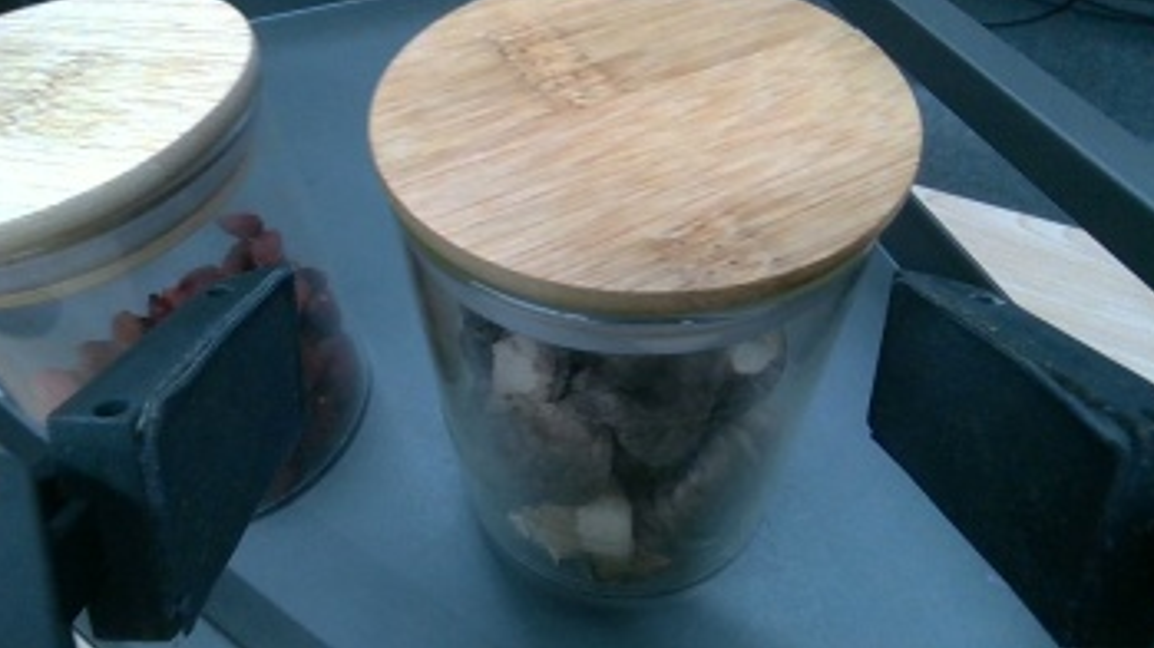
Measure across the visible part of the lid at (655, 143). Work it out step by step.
Actual size ≈ 6.3 cm
Edge pixels: (371, 143), (917, 143)
Size in the image = 917 − 371 = 546 px
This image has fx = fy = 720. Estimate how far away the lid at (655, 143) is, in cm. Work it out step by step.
Distance from the camera = focal length × actual size / size in the image = 720 × 6.3 / 546 = 8.3 cm
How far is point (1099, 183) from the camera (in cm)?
12.3
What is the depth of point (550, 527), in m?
0.117
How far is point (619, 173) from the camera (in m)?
0.081
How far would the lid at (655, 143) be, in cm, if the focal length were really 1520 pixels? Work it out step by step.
Distance from the camera = focal length × actual size / size in the image = 1520 × 6.3 / 546 = 17.5 cm
